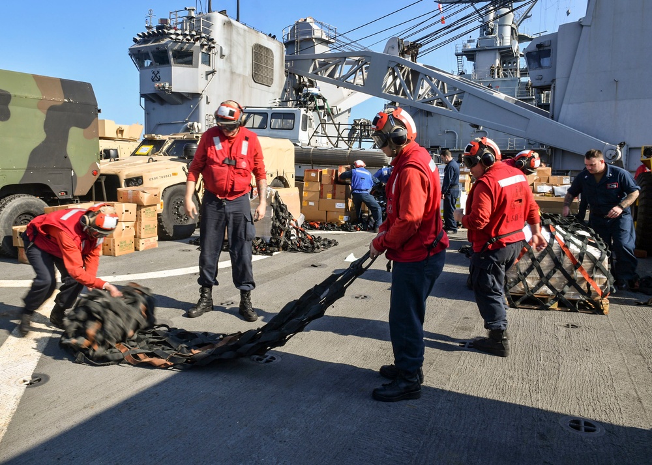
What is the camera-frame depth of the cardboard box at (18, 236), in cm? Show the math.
Opposite edges: (19, 225), (19, 247)
Real size parallel to the image plane ≈ 31.3 cm
Size in pixels = 247 − 225 = 22 px
Focal length ≈ 500 px
Depth = focal length × real size / size in pixels = 500 × 31.3 / 22 = 711.4 cm
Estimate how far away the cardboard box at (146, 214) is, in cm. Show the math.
Opposite edges: (136, 213), (157, 213)
Real size parallel to the image plane ≈ 34.4 cm
Size in pixels = 157 − 136 = 21 px
Depth = focal length × real size / size in pixels = 500 × 34.4 / 21 = 819.0 cm
